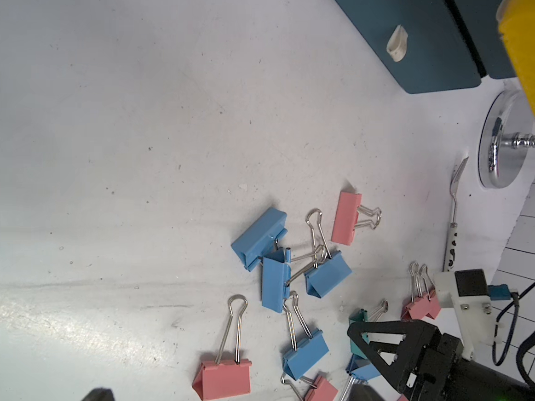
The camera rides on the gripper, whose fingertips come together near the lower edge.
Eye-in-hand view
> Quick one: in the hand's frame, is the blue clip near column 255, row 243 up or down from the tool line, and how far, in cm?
Shift 4.2 centimeters down.
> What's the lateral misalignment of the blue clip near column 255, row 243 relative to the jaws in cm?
2.7 centimeters right or so.
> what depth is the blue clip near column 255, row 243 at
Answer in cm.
Estimated at 25.7 centimeters.
